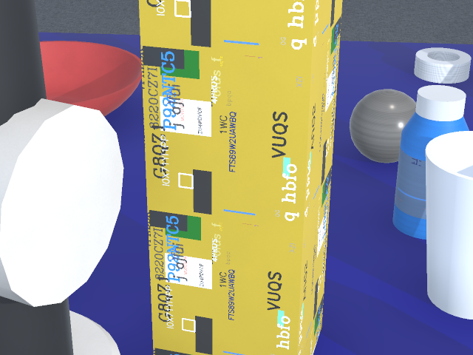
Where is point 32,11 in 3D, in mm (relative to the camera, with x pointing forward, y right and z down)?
(321, -75, -61)

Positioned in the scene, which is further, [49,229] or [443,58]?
[443,58]

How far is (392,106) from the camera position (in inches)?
25.39

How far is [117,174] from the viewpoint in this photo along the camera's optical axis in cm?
36.8

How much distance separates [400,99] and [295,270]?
29.9 cm

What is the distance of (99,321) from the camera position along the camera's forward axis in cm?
48.7

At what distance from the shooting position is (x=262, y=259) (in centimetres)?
38.8

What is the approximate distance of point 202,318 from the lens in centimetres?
41.1

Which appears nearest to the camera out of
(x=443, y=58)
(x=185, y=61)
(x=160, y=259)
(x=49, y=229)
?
(x=49, y=229)

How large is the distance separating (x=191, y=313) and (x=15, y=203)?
13.0cm

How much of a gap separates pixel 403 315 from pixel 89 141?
0.768 ft

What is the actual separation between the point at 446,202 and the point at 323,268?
0.246 feet

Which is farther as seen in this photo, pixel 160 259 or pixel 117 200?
pixel 160 259

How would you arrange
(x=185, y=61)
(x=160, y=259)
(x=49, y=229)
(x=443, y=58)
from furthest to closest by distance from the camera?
(x=443, y=58)
(x=160, y=259)
(x=185, y=61)
(x=49, y=229)

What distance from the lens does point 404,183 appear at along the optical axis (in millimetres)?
566

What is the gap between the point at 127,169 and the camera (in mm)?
662

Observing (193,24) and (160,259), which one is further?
(160,259)

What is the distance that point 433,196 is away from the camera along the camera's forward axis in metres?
0.47

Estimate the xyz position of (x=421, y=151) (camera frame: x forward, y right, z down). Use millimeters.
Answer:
(547, 117, -16)

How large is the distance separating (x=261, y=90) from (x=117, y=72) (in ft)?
1.50

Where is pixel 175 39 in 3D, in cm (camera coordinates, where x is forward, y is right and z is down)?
(35.4, -2.5, -5.6)

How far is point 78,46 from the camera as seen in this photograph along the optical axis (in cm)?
81.4

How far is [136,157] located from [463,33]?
339.0 cm
